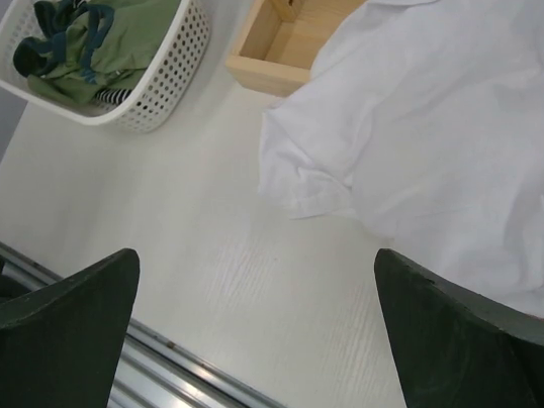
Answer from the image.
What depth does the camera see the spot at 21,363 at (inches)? 3 inches
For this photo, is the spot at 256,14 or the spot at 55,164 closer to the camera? the spot at 256,14
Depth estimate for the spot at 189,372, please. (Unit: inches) 17 inches
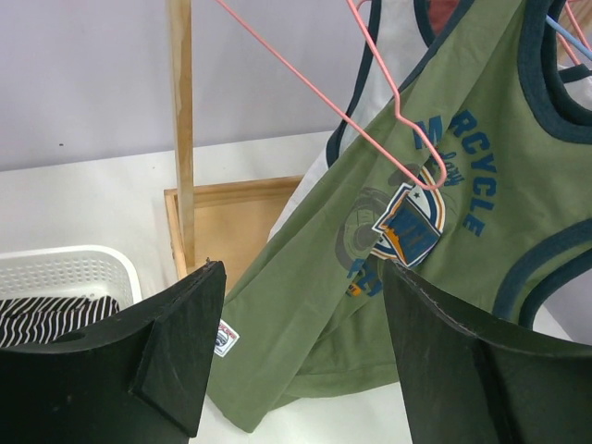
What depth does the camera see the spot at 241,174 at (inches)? 31 inches
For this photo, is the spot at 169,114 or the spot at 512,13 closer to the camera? the spot at 512,13
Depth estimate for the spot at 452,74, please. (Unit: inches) 13 inches
